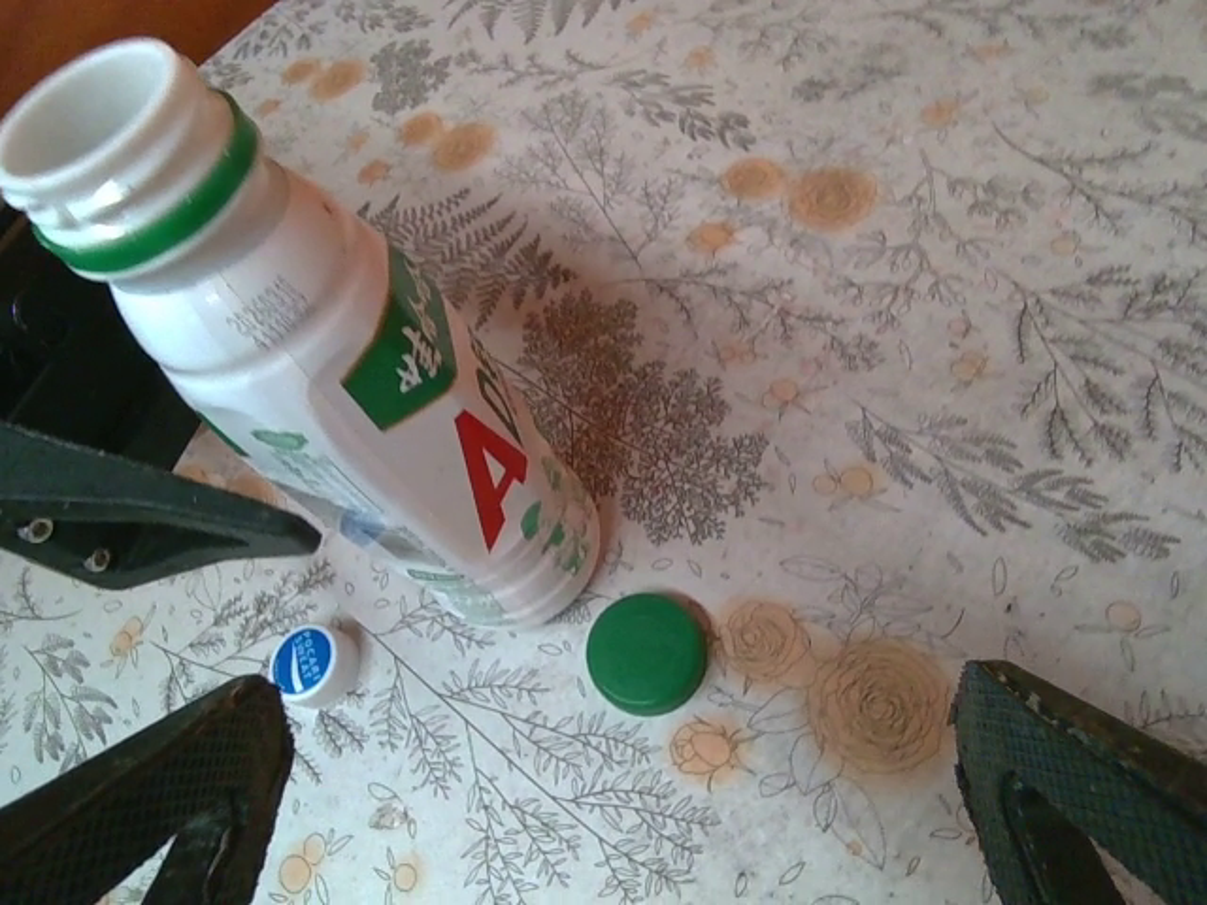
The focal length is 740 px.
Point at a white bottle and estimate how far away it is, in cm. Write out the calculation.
Position in the image: (315, 349)
Endpoints: (221, 432), (389, 249)
Apparent span = sqrt((389 - 221)^2 + (432 - 249)^2) = 248 px
Actual span: about 5.2 cm
Distance = focal length * actual span / apparent span = 740 * 5.2 / 248 = 15.5 cm
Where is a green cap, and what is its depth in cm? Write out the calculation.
Position in the image: (647, 649)
Endpoints: (646, 594), (646, 715)
Apparent span = 715 - 594 = 121 px
Actual span: about 3.9 cm
Distance = focal length * actual span / apparent span = 740 * 3.9 / 121 = 23.9 cm
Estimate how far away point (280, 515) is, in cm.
16.9
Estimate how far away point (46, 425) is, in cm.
18.3
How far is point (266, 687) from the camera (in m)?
0.09
